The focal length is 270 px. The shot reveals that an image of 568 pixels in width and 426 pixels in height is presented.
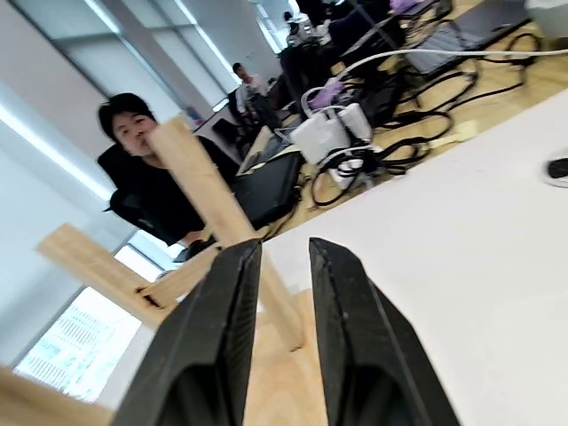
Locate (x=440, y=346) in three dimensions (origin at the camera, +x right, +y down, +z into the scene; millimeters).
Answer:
(118, 89, 203)

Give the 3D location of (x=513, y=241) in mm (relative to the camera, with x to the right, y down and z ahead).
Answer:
(192, 11, 225)

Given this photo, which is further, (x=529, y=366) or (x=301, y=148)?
(x=301, y=148)

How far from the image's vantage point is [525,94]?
1.184 ft

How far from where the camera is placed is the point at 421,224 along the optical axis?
11.86 inches

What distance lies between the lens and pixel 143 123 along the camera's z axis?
1042mm

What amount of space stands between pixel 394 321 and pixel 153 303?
0.25 meters

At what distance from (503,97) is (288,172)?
0.42m

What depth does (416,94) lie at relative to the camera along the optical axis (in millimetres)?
571

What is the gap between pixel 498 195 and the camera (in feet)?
0.87

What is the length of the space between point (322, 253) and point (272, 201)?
0.51m

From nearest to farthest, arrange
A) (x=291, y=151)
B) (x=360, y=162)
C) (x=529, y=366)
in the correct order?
(x=529, y=366) < (x=360, y=162) < (x=291, y=151)

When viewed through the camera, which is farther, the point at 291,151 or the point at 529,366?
the point at 291,151

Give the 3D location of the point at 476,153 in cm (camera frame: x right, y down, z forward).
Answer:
(23.3, -9.0, 32.7)

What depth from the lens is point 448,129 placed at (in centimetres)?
41.7

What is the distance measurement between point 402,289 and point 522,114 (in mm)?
273

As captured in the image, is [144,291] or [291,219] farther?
[291,219]

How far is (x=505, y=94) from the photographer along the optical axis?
389 mm

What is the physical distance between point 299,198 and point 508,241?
0.39 meters

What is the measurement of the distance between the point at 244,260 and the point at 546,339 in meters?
0.21

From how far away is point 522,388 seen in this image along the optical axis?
0.16m

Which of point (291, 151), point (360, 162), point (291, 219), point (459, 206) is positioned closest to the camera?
point (459, 206)

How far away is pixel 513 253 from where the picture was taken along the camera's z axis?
0.716ft
